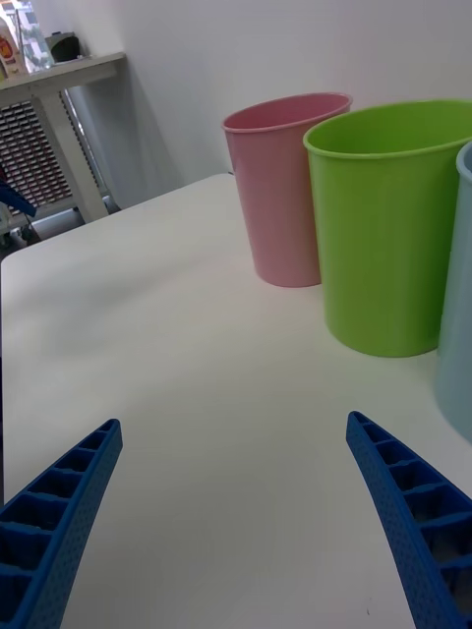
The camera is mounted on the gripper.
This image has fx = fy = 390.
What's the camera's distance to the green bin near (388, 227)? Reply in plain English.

Along the camera's viewing axis, the green bin near (388, 227) is 13.1 in out.

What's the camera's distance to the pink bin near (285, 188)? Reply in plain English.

Along the camera's viewing axis, the pink bin near (285, 188) is 18.2 in out.

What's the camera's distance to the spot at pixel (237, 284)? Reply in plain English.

Along the camera's viewing axis, the spot at pixel (237, 284) is 23.5 in out.

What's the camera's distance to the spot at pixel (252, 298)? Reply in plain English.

Along the camera's viewing axis, the spot at pixel (252, 298) is 22.1 in out.

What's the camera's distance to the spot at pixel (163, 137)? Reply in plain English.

Along the camera's viewing axis, the spot at pixel (163, 137) is 53.7 in out.

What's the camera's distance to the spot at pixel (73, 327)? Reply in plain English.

Along the camera's viewing axis, the spot at pixel (73, 327) is 23.5 in out.

